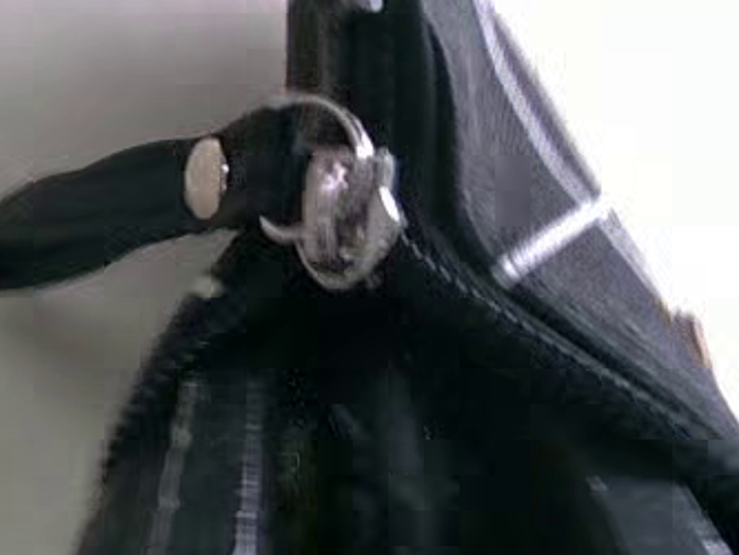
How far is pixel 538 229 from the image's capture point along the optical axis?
0.258 feet

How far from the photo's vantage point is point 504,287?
73 mm

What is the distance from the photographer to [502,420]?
2.81 inches

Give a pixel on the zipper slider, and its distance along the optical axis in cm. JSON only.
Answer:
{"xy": [338, 196], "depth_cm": 7.7}

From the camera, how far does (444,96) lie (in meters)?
0.081

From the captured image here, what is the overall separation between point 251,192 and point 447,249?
0.020 metres

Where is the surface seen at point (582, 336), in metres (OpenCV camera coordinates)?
(0.017, 0.005, 0.071)

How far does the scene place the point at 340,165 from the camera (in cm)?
7.8

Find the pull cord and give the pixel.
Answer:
(85, 216)

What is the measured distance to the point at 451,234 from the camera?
76 mm

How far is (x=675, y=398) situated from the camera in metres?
0.069

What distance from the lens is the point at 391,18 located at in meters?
0.083

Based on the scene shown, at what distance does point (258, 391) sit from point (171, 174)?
0.103ft

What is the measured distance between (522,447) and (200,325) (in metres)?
0.029

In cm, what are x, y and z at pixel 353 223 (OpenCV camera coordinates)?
(-0.1, -0.5, 7.6)

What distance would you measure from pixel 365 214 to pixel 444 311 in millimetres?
11
